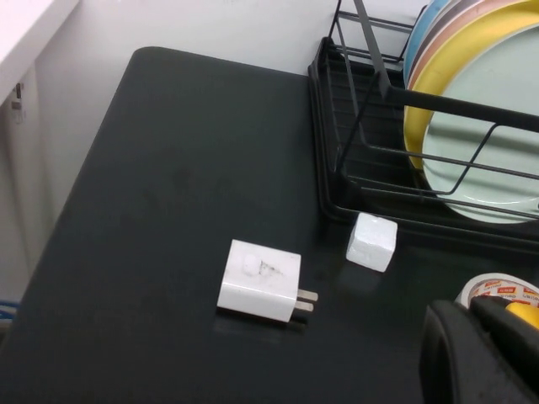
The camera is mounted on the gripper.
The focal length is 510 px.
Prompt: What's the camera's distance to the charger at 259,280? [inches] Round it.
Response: 14 inches

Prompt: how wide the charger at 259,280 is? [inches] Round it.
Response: 3 inches

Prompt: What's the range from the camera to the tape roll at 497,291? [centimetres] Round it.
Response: 42 centimetres

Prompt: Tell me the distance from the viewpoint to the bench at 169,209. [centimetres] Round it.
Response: 44 centimetres

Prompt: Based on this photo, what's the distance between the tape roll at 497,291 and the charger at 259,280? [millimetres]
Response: 206 millimetres

